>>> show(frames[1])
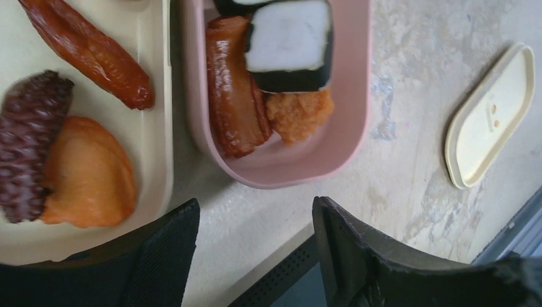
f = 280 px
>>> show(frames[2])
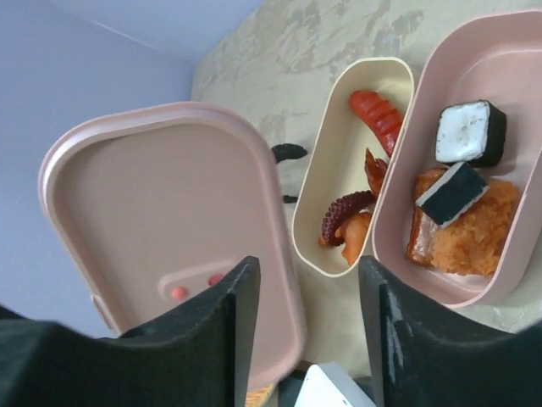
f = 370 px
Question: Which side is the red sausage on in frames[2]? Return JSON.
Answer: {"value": "right"}

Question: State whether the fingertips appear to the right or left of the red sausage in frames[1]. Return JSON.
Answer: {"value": "right"}

